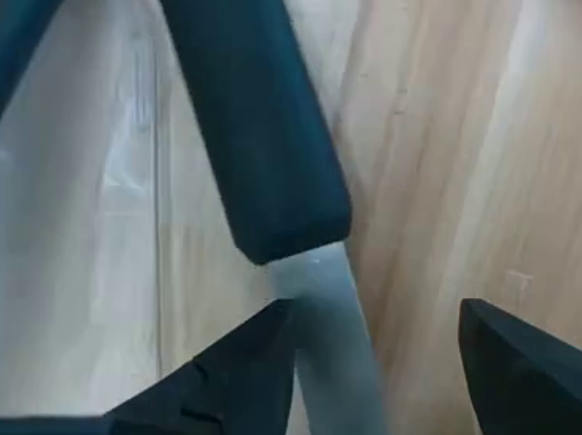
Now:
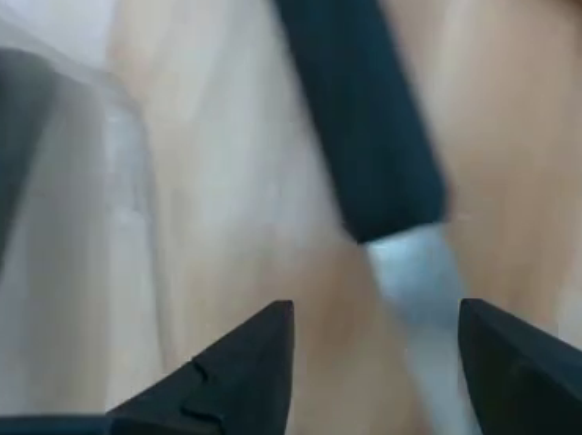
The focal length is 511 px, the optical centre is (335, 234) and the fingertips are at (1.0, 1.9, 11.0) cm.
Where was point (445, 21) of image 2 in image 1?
[507, 49]
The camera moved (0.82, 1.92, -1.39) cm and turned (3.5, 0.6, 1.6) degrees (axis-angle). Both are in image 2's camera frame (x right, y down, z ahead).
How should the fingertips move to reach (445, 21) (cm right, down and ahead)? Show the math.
In image 1: (507, 49)
Lens distortion: small
With the camera's turn undone = (507, 49) rotated by (-3.5, -0.6, -1.6) degrees = (493, 80)
Shift in y = 80 - 21 = 59 px
Pixels from centre = 80 - 234 = -154 px
Depth = (focal length × move down - pixels from centre × move ahead) / shift = (511 × 1.92 - (-154) × (-1.39)) / 59 = (981.12 - 214.06) / 59 = 767.06 / 59 = 13.0 cm
Right of the camera = (x - centre x) × depth / focal length = (445 - 335) × 13.0 / 511 = 2.8 cm
Down from the camera = (y - centre y) × depth / focal length = (21 - 234) × 13.0 / 511 = -5.4 cm
From the fingertips = (right, down, depth) - fingertips = (2.8, -5.4, 13.0) - (1.0, 1.9, 11.0) = (1.8, -7.3, 2.0) cm
Is that point where the fingertips would close? no
